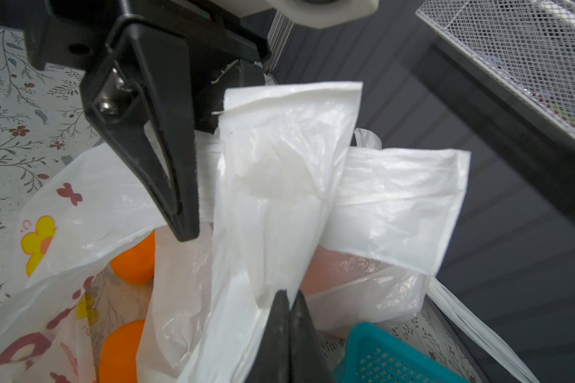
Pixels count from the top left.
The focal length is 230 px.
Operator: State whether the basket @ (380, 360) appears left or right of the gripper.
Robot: right
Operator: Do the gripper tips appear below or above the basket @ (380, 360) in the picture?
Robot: above
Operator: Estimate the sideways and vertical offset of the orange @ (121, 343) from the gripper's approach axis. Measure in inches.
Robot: 5.9 to the left; 5.0 down
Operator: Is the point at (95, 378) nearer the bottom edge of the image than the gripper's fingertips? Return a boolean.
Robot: true
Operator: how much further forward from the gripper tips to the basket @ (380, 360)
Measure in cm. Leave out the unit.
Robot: 9.6
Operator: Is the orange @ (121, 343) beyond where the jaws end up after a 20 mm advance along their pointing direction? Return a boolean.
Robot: true
